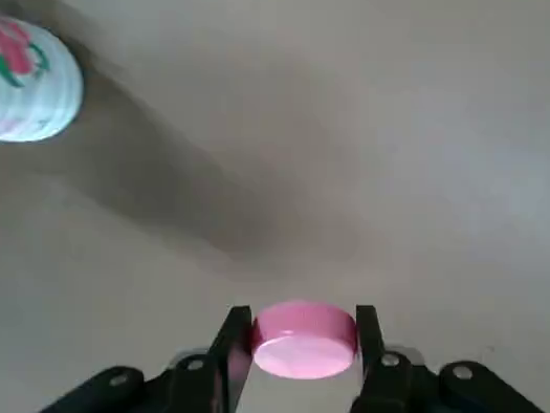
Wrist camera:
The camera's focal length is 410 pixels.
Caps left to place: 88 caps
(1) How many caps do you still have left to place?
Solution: 88 caps
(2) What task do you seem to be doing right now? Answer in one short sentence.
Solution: I seem to be moving a small round object held in my gripper, perhaps to or from the white item nearby.
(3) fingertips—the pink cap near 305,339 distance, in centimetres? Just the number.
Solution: 1.8
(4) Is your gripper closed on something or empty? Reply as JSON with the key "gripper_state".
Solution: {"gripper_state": "closed on something"}
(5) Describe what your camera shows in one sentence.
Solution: Two black gripper fingers hold a round pink object above a plain greyish-beige surface, with part of a white ridged object bearing a pink and green design at the upper left.
